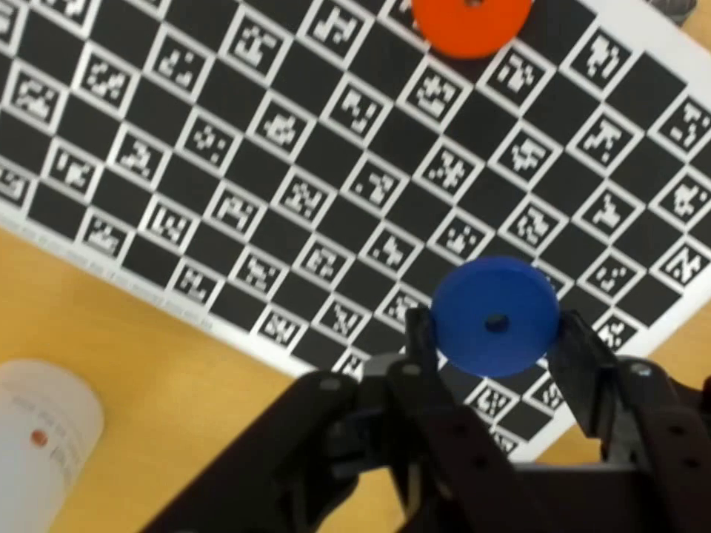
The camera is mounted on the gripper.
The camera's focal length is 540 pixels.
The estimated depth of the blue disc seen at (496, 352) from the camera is 0.16 m.
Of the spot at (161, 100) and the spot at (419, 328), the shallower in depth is the spot at (419, 328).
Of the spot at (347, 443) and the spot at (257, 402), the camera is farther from the spot at (257, 402).
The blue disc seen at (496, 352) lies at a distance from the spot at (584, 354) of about 0.03 m.
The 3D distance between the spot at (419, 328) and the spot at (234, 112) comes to 0.11 m.
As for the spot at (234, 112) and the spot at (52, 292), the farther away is the spot at (52, 292).
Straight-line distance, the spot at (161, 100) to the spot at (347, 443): 0.15 m.
